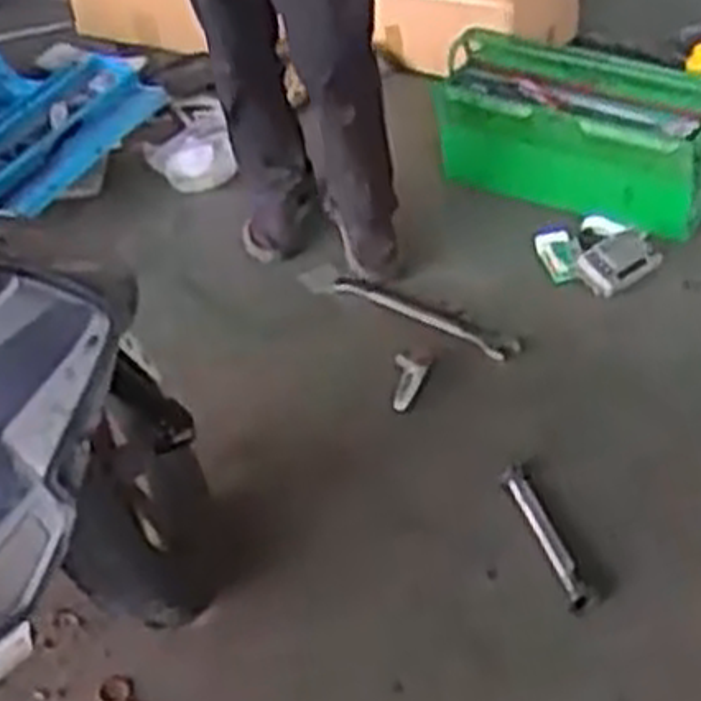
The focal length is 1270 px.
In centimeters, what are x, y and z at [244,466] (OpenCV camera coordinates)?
(-16.6, 18.3, 201.0)

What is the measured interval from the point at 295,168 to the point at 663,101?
0.710m

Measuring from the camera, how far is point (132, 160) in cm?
265.6

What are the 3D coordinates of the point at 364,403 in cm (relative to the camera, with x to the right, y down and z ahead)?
(2.4, 8.8, 207.4)

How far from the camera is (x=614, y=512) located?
1908mm

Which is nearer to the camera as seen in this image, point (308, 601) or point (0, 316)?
point (0, 316)

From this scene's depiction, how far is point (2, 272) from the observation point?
1175 mm

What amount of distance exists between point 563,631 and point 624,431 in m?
0.402

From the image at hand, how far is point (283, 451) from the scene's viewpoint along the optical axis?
2.023 m

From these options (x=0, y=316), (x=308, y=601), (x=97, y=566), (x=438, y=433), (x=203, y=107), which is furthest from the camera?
(x=203, y=107)

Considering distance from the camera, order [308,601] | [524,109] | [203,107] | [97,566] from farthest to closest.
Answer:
[203,107] > [524,109] > [308,601] > [97,566]

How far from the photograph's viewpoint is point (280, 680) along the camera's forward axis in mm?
1697

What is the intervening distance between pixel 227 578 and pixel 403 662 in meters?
0.307

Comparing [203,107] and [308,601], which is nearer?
[308,601]

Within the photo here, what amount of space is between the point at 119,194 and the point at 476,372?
3.107 ft

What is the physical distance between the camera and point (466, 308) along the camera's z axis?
2341 mm

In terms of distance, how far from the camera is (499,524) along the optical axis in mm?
1868

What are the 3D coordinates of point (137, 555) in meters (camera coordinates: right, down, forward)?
(-0.276, 0.267, 1.676)

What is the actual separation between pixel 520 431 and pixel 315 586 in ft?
1.396

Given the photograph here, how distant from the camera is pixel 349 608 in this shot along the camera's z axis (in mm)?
1782

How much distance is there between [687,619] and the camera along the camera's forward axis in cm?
167.2

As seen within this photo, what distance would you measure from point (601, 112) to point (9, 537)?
56.41 inches

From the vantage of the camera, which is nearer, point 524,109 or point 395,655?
point 395,655
